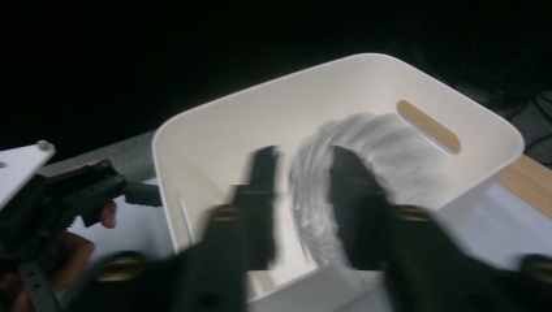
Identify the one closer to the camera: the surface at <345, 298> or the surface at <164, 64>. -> The surface at <345, 298>.
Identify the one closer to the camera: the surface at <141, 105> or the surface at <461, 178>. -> The surface at <461, 178>.
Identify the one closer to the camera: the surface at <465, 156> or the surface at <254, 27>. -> The surface at <465, 156>.
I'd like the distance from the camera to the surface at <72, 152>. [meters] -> 1.249 metres.
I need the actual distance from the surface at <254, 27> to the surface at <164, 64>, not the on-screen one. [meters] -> 0.403 metres.
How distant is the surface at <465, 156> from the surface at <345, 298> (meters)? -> 0.169 metres.
